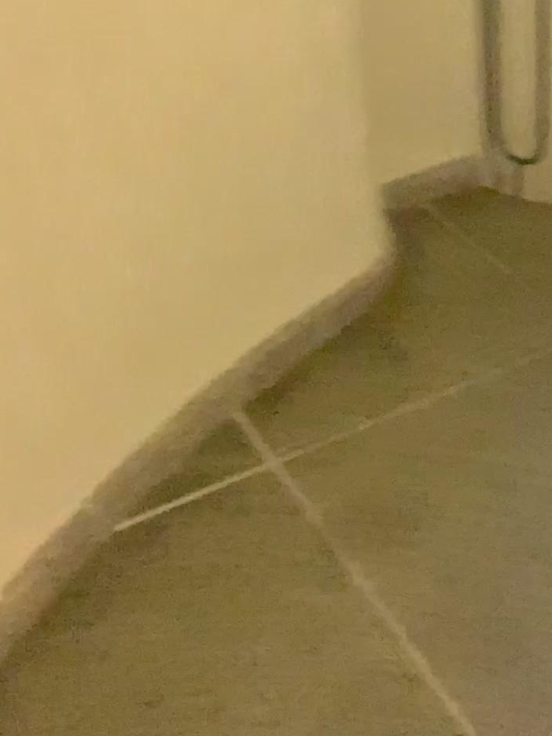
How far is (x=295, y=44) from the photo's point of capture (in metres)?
2.11

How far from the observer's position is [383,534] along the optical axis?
6.65 ft

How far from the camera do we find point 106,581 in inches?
79.7

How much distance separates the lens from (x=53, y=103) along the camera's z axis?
5.74ft

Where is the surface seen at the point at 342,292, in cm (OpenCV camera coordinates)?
(13, -15, 243)

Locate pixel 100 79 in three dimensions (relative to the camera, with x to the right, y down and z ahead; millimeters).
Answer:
(-255, -419, 1812)

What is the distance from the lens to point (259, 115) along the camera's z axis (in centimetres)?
211

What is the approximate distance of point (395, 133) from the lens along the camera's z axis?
2.68 meters

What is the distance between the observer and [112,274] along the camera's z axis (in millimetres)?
1958

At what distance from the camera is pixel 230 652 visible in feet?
6.14

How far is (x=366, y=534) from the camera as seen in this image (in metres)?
2.03

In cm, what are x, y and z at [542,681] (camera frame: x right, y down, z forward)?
(37, 44, 175)
